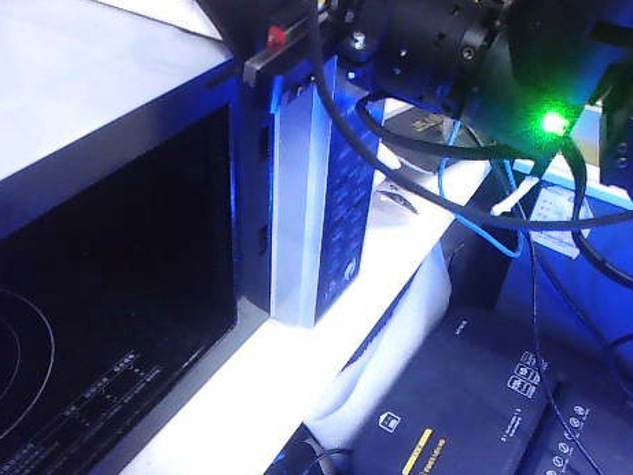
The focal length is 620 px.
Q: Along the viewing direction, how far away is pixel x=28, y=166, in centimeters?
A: Estimated at 24.0 cm.
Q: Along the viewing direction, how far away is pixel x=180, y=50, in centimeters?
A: Estimated at 31.9 cm.
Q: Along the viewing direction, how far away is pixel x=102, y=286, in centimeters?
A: Estimated at 48.5 cm.
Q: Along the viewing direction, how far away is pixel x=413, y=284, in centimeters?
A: Estimated at 81.3 cm.
